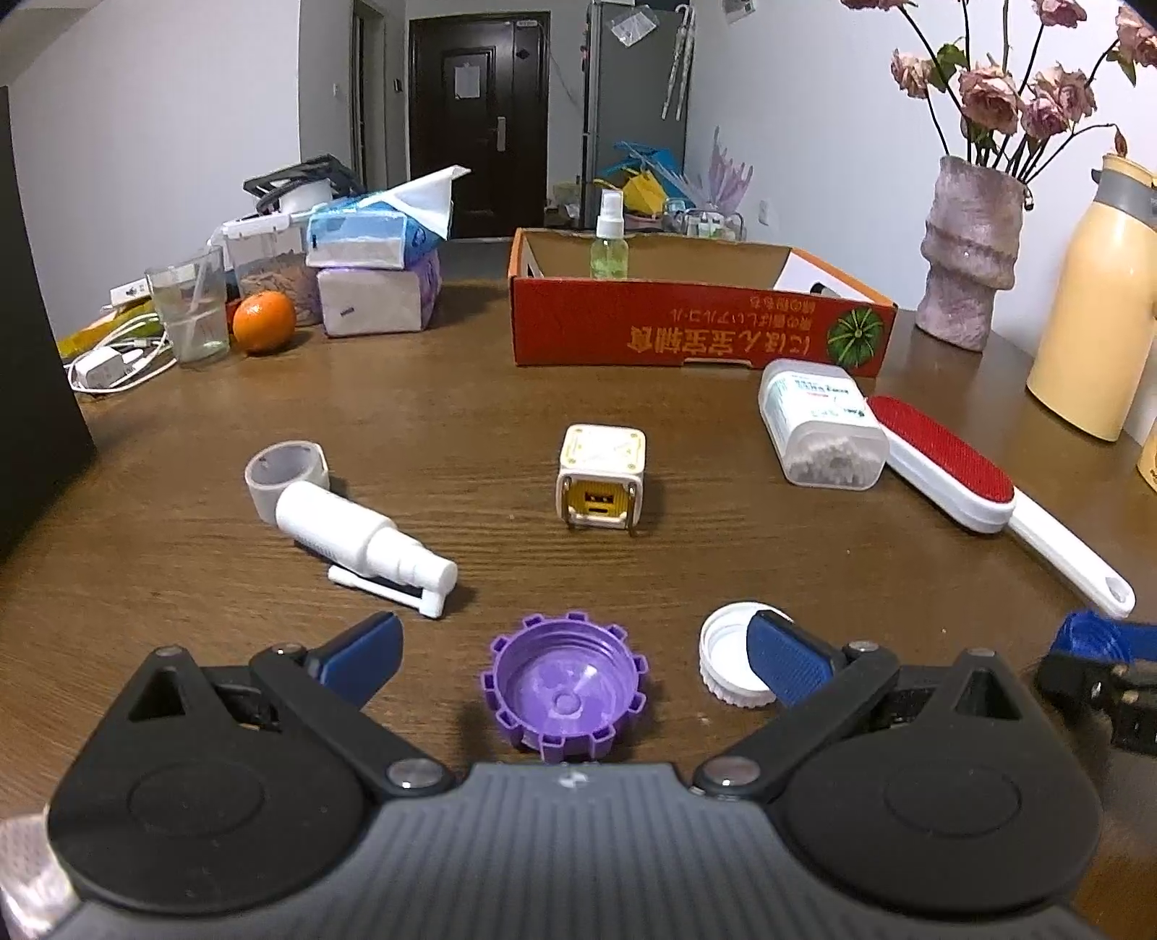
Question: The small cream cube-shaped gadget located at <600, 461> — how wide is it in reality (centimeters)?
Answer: 3.8 cm.

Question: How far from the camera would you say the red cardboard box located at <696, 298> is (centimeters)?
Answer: 38.5 cm.

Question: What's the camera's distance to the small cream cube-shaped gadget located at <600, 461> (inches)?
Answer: 9.9 in.

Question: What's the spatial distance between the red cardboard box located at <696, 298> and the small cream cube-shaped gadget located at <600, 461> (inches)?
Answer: 8.0 in.

